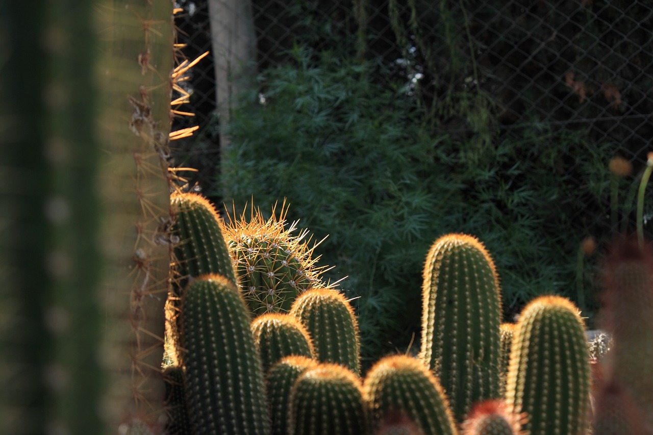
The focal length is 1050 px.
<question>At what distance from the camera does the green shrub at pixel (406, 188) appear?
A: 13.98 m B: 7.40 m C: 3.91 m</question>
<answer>C</answer>
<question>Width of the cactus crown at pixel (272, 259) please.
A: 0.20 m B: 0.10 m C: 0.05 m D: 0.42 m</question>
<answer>A</answer>
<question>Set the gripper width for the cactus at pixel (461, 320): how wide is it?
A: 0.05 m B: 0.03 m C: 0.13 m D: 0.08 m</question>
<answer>C</answer>
